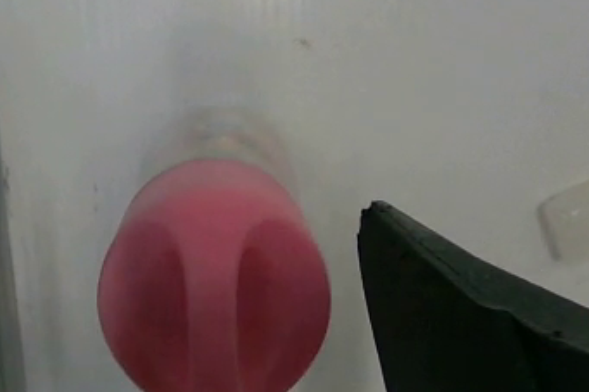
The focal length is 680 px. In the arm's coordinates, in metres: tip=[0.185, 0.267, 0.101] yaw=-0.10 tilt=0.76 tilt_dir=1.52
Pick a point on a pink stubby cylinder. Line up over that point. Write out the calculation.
Pink stubby cylinder: at (211, 280)
Where the gripper would land: (168, 215)
Gap right in the image ≈ 0.011 m
Gap up in the image ≈ 0.000 m
Image right, in the arm's axes = (cos(yaw), sin(yaw)) = (cos(-0.10), sin(-0.10)) = (0.995, -0.100)
Image up, in the arm's axes = (-sin(yaw), cos(yaw)) = (0.100, 0.995)
Move = gap right × image right + gap up × image up = 0.011 × (0.995, -0.100) + 0.000 × (0.100, 0.995) = (0.011, -0.001) m
Target = tip + move = (0.185, 0.267) + (0.011, -0.001) = (0.196, 0.266) m
Distance to move = √(0.011² + (-0.001)²) = 0.011 m
Lined up before moving (within 0.02 m)? 0.011 < 0.02, so yes
